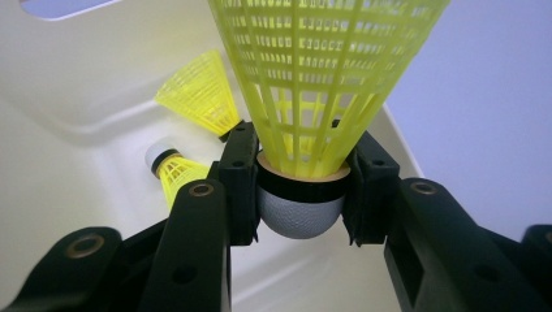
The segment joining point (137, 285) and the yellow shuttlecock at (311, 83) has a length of 0.060 m.
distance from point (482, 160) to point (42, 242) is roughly 0.413 m
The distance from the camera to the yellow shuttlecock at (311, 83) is 0.065 m.
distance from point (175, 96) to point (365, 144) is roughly 0.164 m
